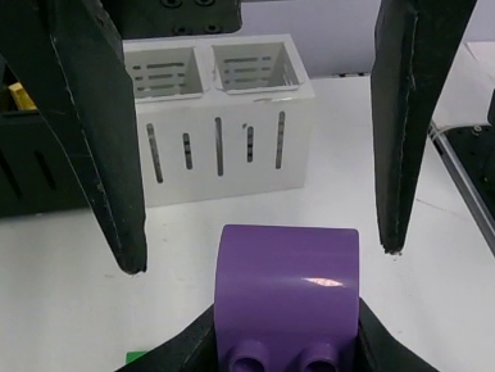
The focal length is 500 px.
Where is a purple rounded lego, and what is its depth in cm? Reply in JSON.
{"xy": [287, 321], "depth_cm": 11.1}
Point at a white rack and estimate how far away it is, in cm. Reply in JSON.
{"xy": [217, 116], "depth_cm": 46.4}
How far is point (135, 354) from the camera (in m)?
0.414
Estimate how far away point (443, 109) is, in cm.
68.4
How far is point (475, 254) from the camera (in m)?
0.547
